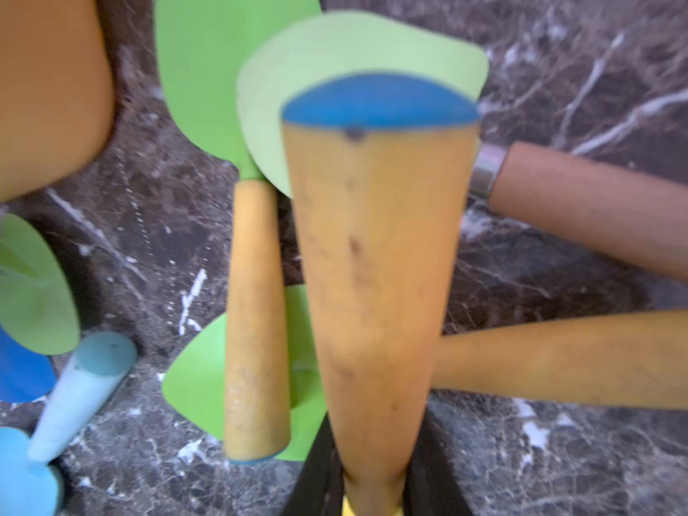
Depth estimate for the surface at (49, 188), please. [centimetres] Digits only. 18.7
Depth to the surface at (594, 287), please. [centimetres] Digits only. 9.8
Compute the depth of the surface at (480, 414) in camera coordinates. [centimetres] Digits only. 11.5
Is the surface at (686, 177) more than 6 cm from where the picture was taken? yes
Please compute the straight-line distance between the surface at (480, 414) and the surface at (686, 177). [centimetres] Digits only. 10.6
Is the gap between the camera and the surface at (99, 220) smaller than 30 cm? yes
